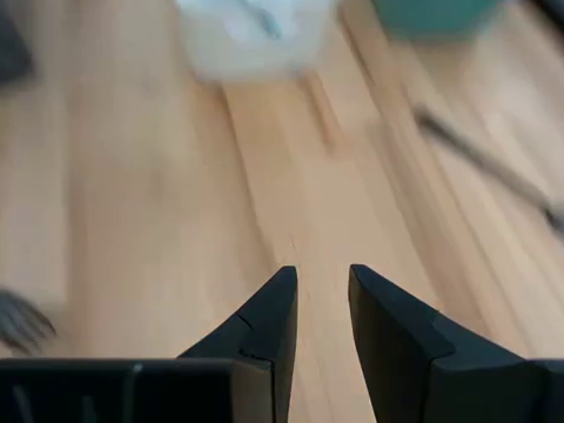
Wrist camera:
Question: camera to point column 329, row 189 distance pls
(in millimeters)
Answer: 311 mm

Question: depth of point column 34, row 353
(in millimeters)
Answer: 238 mm

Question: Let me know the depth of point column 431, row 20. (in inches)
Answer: 15.0 in

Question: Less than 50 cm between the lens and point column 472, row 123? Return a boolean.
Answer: True

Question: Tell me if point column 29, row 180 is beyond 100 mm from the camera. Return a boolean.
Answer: True

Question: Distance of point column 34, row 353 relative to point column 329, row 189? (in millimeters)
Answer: 232 mm

